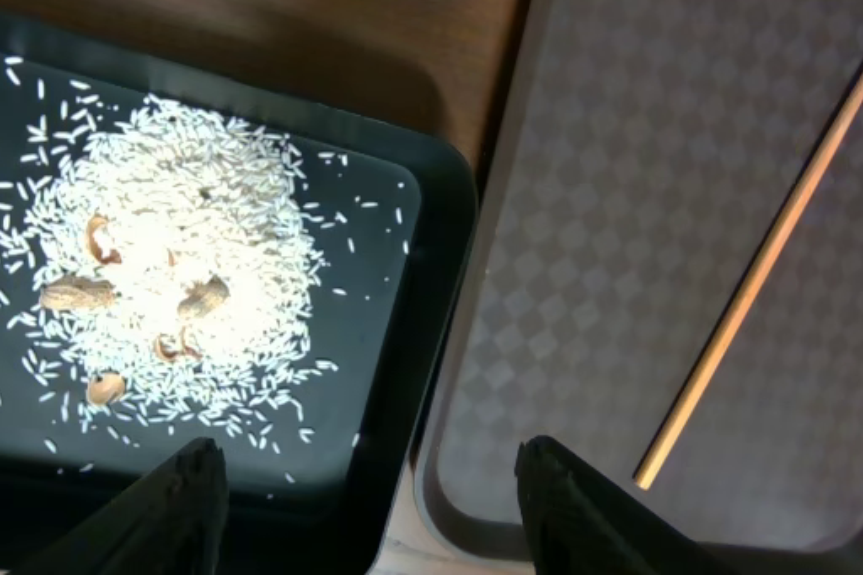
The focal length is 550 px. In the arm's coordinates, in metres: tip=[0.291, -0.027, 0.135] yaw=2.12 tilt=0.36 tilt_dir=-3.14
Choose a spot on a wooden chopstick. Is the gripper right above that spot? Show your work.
Wooden chopstick: at (799, 196)
Spot straight below the gripper: (302, 302)
Offset right in the image ≈ 0.242 m
Offset up in the image ≈ 0.047 m
Image right, in the arm's axes = (cos(yaw), sin(yaw)) = (cos(2.12), sin(2.12)) = (-0.522, 0.853)
Image up, in the arm's axes = (-sin(yaw), cos(yaw)) = (-0.853, -0.522)
Move = offset right × image right + offset up × image up = 0.242 × (-0.522, 0.853) + 0.047 × (-0.853, -0.522) = (-0.166, 0.182) m
Goal = tip + move = (0.291, -0.027) + (-0.166, 0.182) = (0.125, 0.155) m
Length of the move = √((-0.166)² + 0.182²) = 0.246 m
Lined up (within 0.02 m)? 0.246 ≥ 0.02, so no
